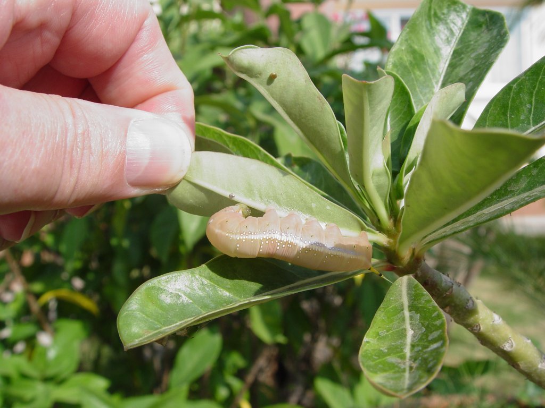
the caterpillar body segment at column 288, row 240 span - 1.5 inches
width of the caterpillar body segment at column 288, row 240 in scene - 0.4 inches
measured depth of the green leaf at column 210, row 294 - 6.1 inches
